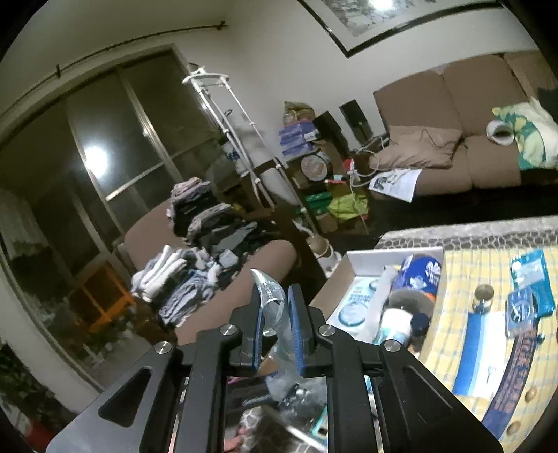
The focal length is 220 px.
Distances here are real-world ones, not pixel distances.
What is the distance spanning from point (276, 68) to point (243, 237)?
180.8 centimetres

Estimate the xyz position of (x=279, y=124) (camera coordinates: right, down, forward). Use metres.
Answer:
(0.053, -1.050, 1.922)

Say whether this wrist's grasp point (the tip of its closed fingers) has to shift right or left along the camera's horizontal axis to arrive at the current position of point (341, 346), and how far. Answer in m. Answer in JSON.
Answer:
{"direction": "right", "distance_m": 0.023}

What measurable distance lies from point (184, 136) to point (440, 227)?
1.77 m

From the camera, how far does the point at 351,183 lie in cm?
126.5

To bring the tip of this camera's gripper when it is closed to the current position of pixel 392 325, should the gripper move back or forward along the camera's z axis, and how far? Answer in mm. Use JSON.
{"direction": "forward", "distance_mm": 177}

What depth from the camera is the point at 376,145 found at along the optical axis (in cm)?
119.1

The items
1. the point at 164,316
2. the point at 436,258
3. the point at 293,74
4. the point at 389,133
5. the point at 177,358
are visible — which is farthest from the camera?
the point at 293,74

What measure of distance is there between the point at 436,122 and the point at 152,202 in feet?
6.81

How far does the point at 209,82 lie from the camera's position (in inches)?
43.00

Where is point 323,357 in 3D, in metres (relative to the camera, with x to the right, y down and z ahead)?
(0.018, 0.045, 0.066)

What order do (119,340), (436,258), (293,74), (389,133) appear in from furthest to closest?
(119,340) → (293,74) → (389,133) → (436,258)

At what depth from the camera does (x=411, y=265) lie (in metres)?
0.35

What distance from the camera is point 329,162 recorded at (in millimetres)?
1645

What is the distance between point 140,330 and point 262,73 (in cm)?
241.1

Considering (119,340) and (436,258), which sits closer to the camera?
(436,258)

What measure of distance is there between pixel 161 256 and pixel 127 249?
1.670ft

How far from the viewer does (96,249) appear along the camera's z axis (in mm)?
2180

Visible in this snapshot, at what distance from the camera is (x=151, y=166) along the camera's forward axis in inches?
54.59

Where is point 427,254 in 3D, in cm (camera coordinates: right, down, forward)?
(30.7, 4.7, 35.1)

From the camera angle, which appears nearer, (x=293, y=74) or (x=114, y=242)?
(x=293, y=74)

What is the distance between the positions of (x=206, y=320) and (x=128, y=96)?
1807mm

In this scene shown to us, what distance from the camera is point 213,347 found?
66 millimetres

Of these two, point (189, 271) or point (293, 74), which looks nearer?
point (189, 271)

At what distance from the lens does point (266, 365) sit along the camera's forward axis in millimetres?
346

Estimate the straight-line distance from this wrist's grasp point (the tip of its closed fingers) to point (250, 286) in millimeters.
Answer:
799

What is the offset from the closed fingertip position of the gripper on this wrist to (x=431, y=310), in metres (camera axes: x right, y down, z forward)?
(0.279, 0.104, 0.158)
